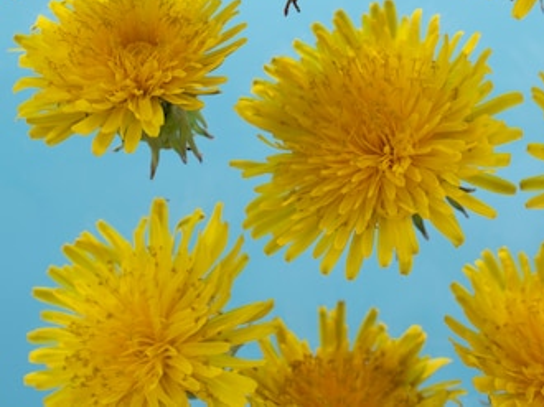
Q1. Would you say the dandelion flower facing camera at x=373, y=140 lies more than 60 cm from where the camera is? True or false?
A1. False

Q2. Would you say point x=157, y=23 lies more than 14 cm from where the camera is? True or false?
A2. True

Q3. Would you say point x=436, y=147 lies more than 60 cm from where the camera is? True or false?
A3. False

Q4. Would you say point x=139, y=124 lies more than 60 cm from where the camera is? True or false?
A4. False

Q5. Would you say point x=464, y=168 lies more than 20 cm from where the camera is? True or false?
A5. True

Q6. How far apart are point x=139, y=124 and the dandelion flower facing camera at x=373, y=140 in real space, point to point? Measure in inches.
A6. 1.4 in

